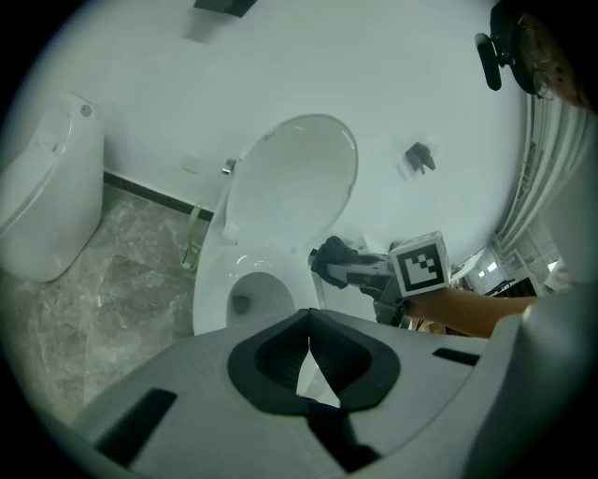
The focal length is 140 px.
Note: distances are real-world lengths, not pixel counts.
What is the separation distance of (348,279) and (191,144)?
31.62 inches

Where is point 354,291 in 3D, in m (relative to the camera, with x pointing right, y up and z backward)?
(0.319, -0.326, -0.830)

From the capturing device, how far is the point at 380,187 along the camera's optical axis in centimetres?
78.0

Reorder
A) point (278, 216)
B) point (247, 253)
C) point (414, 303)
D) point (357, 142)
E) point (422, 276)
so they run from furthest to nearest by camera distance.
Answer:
point (357, 142) > point (278, 216) > point (247, 253) > point (414, 303) > point (422, 276)

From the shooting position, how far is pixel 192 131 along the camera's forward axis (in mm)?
427

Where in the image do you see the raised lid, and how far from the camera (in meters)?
(293, 186), 0.390 meters

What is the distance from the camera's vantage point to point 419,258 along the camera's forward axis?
14.3 centimetres

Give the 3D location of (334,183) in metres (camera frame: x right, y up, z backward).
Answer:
(0.094, 0.168, -0.405)

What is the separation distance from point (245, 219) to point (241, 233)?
0.05 m

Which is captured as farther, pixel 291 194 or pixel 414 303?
pixel 291 194

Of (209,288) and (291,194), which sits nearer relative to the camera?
(209,288)

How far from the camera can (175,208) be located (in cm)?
68.2

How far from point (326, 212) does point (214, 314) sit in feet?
1.41

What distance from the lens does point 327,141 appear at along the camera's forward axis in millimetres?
309

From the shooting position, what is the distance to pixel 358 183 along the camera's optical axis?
29.68 inches

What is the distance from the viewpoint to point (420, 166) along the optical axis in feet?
2.04

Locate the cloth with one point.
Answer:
(332, 258)

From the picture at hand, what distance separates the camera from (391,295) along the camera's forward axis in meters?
0.17

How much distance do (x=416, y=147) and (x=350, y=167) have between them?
582 millimetres
